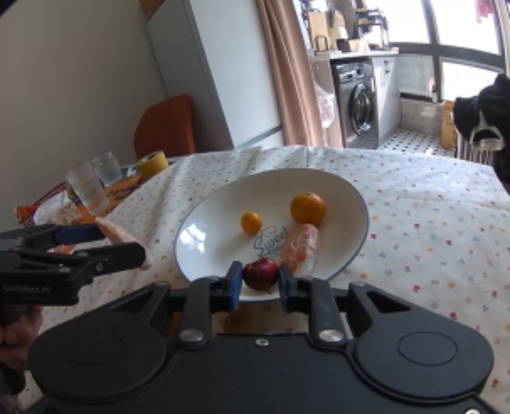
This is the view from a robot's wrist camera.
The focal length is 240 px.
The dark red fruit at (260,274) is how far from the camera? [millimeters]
I'd say 132 mm.
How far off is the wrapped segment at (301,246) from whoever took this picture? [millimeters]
Approximately 214 mm.
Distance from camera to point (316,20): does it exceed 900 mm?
yes
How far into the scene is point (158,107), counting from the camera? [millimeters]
Point (158,107) sits about 1150 mm away.
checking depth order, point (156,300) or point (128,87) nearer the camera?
Point (156,300) is nearer the lens.
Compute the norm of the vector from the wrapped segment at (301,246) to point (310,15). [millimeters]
Roughly 1635 mm in a straight line.
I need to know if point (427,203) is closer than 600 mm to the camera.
yes
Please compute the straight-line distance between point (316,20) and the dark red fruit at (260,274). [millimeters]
The distance is about 1726 mm.
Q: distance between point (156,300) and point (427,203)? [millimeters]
About 307 mm, straight-line.
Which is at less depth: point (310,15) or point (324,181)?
It looks like point (324,181) is nearer.
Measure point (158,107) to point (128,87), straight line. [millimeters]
~239 mm
